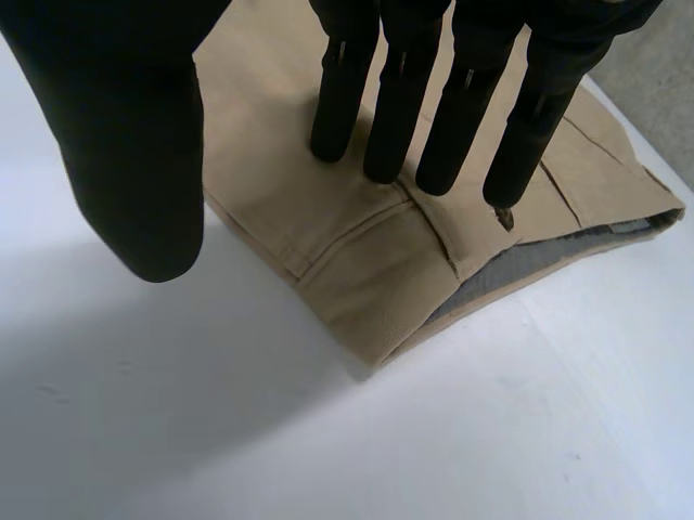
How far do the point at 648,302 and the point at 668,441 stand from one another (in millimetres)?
105

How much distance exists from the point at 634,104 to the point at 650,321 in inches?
19.10

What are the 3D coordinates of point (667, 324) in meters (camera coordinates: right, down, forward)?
(0.226, 0.047, 0.294)

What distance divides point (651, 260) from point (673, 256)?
0.186ft

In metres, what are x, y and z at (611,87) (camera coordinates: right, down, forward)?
(0.405, -0.256, 0.640)

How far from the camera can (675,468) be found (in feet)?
0.705

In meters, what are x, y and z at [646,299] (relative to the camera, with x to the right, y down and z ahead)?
(0.213, 0.030, 0.297)

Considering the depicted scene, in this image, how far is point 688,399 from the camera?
0.256m

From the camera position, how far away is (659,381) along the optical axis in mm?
252

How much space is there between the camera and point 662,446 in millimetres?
220

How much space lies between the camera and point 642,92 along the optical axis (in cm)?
61.2

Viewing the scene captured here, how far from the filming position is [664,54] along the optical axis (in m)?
0.587

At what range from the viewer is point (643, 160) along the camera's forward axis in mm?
558

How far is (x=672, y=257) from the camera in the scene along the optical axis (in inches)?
14.70

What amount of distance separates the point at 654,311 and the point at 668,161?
432 mm

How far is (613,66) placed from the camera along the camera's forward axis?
0.634m
